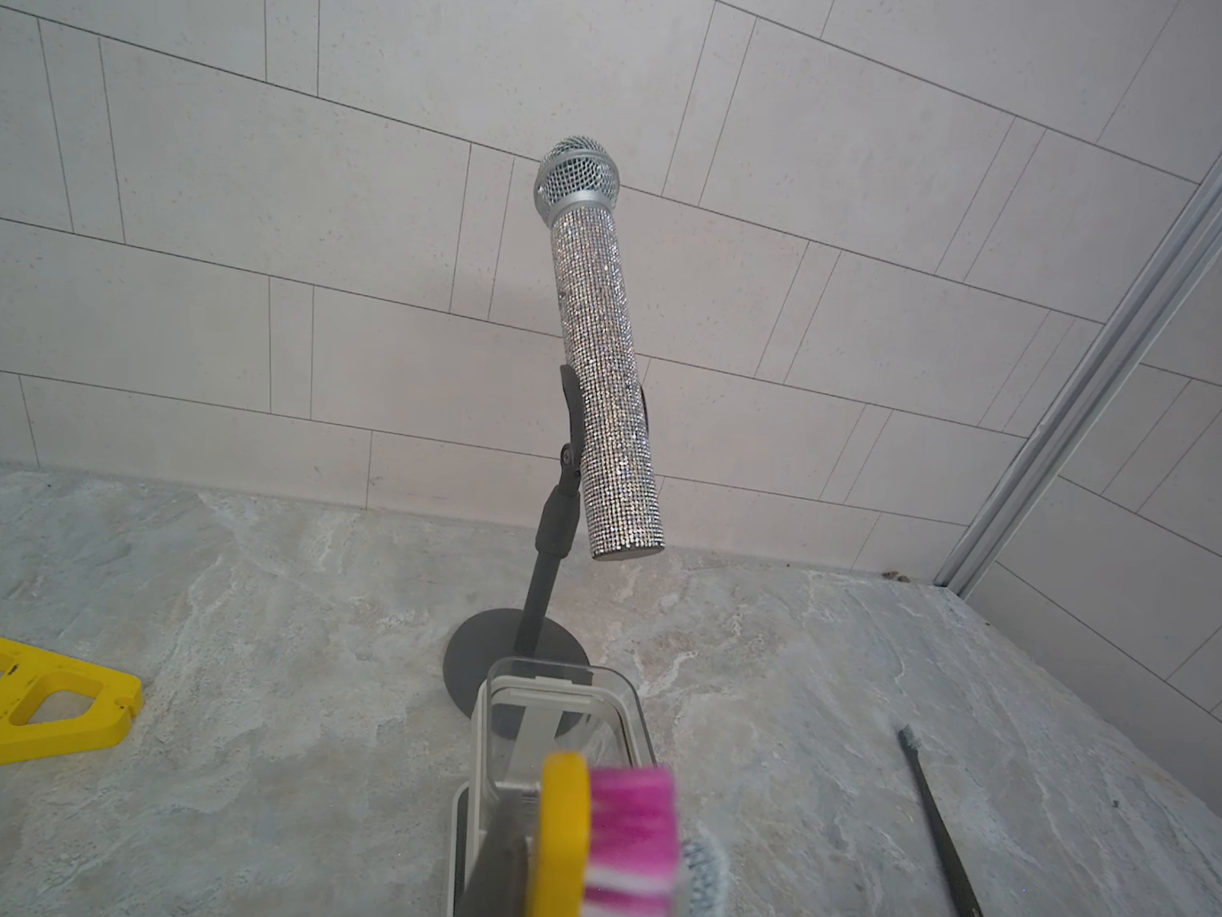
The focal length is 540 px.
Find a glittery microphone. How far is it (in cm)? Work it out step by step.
Location: (576, 177)
Edges: (570, 137), (623, 558)
Size in the image = √((623 - 570)² + (558 - 137)²) = 424 px
Real size ≈ 21.9 cm
Depth = focal length · real size / size in the image = 540 · 21.9 / 424 = 27.9 cm
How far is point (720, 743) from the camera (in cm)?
39.3
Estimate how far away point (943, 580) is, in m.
0.73
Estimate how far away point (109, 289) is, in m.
0.45
